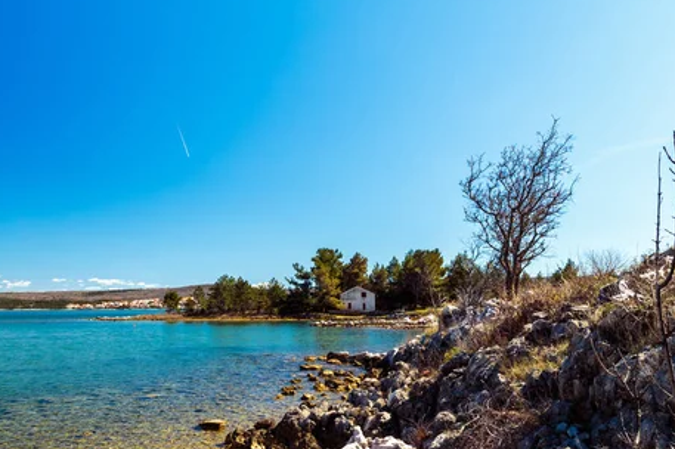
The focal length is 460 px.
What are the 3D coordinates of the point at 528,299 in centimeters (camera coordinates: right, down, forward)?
(496, 198, 1211)

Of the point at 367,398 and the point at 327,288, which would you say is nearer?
the point at 367,398

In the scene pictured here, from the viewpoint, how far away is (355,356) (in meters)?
25.9

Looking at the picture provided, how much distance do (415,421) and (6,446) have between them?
31.9 ft

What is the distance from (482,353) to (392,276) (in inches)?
2774

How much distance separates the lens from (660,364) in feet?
17.5

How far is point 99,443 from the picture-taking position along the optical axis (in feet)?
34.9

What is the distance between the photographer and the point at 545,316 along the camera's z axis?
414 inches

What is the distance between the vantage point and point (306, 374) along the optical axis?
839 inches

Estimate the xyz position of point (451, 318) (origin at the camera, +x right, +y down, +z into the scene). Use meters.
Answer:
(4.38, 3.67, 17.78)

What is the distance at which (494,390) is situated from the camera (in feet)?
27.1

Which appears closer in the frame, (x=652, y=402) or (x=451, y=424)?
(x=652, y=402)

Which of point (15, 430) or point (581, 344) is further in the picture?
point (15, 430)

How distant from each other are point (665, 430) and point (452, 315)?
518 inches

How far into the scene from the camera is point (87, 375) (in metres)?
21.2

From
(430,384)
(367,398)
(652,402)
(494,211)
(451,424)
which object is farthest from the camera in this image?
(494,211)

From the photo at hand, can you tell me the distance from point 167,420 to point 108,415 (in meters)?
2.04

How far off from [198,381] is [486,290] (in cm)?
1443

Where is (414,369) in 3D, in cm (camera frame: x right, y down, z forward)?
(269, 516, 1607)

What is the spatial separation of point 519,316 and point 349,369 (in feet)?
42.4

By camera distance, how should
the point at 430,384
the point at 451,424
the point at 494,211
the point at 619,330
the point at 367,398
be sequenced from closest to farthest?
1. the point at 619,330
2. the point at 451,424
3. the point at 430,384
4. the point at 367,398
5. the point at 494,211

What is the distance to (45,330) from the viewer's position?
201ft

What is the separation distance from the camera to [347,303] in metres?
78.7
